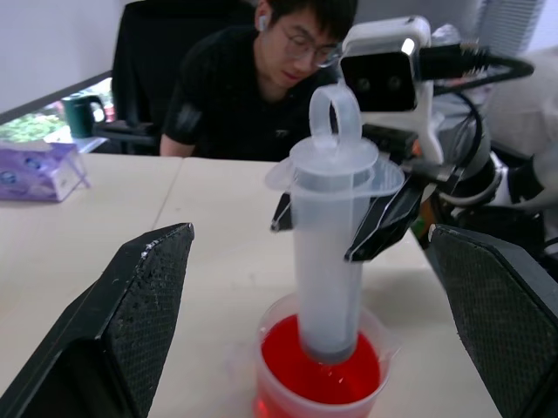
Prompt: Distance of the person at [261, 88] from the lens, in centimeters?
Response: Looks like 83.6 cm.

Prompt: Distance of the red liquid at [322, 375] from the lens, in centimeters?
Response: Looks like 21.9 cm.

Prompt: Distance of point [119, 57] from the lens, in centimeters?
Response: Looks like 110.1 cm.

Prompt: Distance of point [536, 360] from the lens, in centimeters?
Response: Looks like 6.1 cm.

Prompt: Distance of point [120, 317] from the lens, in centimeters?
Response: Looks like 6.1 cm.

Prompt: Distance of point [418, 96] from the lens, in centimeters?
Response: Looks like 19.4 cm.

